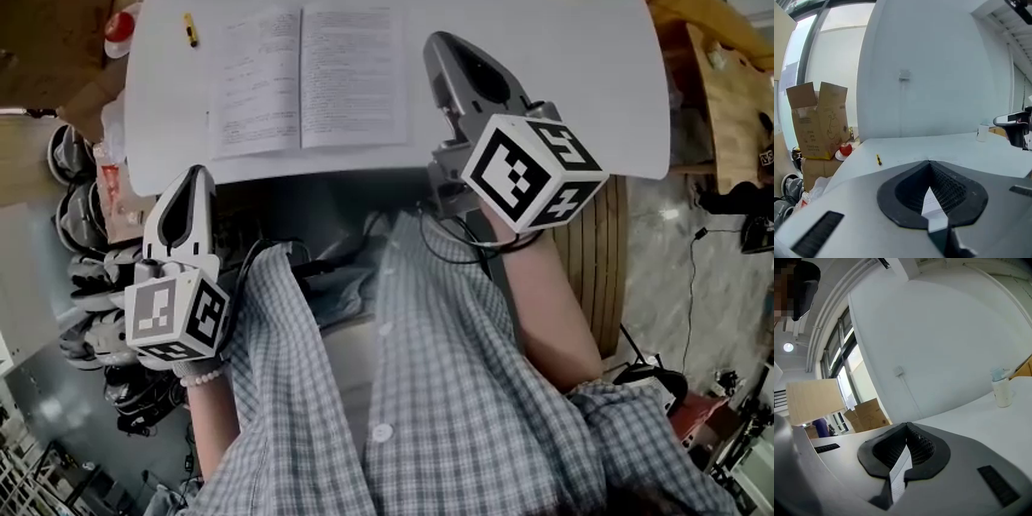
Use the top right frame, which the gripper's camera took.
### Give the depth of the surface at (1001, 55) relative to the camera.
61.4cm

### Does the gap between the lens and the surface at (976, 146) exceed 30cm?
yes

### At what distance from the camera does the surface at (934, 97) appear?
73.9cm

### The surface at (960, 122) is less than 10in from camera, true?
no

